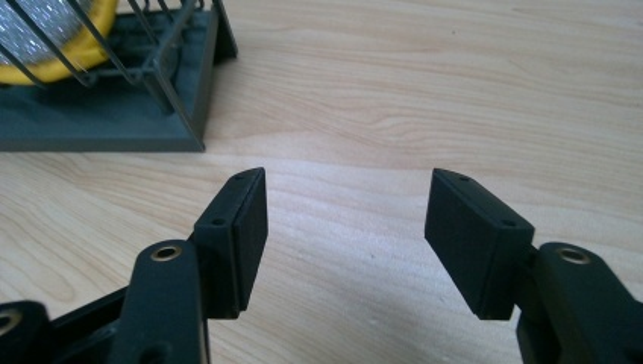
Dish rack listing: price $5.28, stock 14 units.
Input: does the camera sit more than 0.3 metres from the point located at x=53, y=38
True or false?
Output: false
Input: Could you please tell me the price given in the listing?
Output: The listed price is $5.28.
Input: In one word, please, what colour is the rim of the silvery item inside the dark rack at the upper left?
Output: Yellow
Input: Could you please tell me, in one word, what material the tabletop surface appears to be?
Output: Wood
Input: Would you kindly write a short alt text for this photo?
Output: An open black gripper hovers over a light wood-grain surface, with a dark wire rack holding a yellow and silver item at the upper left.
